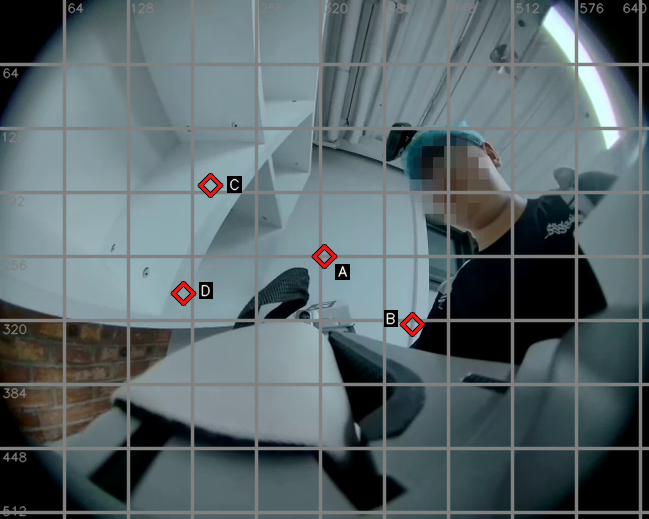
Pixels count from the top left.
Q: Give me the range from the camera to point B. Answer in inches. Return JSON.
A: {"estimate_in": 29.7}
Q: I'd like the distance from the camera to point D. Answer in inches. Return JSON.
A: {"estimate_in": 5.9}
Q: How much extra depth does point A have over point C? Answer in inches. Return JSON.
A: {"estimate_in": 26.0}
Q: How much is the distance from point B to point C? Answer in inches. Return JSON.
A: {"estimate_in": 39.6}
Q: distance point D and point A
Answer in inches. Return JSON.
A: {"estimate_in": 28.5}
